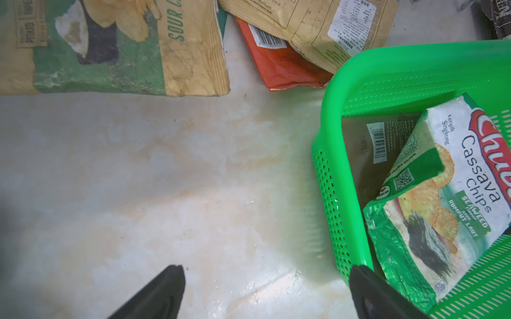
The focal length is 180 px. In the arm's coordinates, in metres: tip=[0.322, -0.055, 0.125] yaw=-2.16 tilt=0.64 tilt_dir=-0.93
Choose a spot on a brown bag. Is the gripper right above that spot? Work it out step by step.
Brown bag: pixel (359, 154)
Going straight down, the gripper lands at: (237, 228)
Offset right in the image ≈ 0.165 m
Offset up in the image ≈ 0.085 m
Image right, in the arm's axes = (cos(yaw), sin(yaw)) = (cos(-2.16), sin(-2.16)) = (-0.556, -0.831)
Image up, in the arm's axes = (-sin(yaw), cos(yaw)) = (0.831, -0.556)
Move = offset right × image right + offset up × image up = 0.165 × (-0.556, -0.831) + 0.085 × (0.831, -0.556) = (-0.021, -0.184) m
New position = tip + move = (0.322, -0.055) + (-0.021, -0.184) = (0.301, -0.239) m
Distance to move = √((-0.021)² + (-0.184)²) = 0.185 m
Lined up (within 0.02 m)? 0.185 ≥ 0.02, so no
